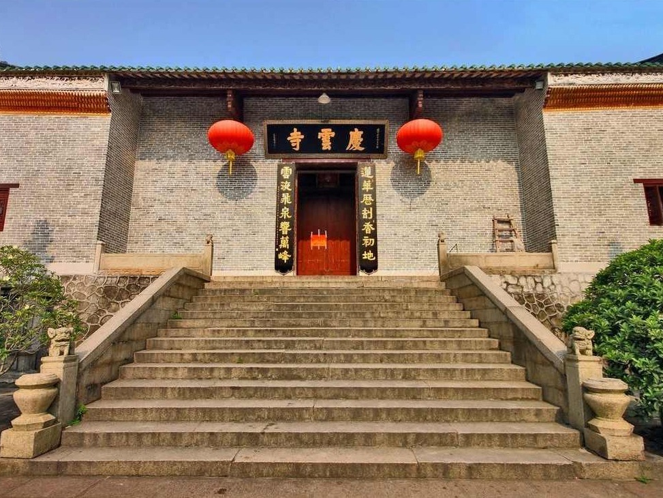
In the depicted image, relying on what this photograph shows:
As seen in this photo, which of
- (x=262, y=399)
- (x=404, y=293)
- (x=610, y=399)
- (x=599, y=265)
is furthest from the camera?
(x=599, y=265)

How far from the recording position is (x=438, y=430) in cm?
339

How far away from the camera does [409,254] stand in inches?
364

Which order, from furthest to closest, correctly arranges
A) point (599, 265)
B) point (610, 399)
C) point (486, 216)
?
point (486, 216) > point (599, 265) > point (610, 399)

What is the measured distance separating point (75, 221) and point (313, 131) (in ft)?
20.5

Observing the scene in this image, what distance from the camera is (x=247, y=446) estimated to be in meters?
3.30

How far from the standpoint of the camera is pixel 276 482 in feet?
9.47

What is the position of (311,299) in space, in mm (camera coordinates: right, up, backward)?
(-372, -937, -6487)

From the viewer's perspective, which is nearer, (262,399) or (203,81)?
(262,399)

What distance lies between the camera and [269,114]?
9.91 m

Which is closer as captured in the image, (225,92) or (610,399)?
(610,399)

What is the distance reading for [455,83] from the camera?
895 cm

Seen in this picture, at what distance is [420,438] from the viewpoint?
11.0 feet

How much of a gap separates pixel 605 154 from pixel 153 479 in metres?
10.7

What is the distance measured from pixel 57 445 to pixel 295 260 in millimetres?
6540

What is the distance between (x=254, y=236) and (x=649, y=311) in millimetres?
7810

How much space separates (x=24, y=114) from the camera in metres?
8.51

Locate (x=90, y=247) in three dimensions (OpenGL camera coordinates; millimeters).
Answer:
(-5567, 26, -7990)

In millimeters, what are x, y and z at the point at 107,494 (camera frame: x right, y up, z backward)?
(-1731, -1893, -2676)

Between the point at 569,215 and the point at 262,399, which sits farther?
the point at 569,215

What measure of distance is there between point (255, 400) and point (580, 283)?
7.25m

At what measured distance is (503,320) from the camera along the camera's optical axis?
494 cm

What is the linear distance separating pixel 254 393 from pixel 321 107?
8227 mm
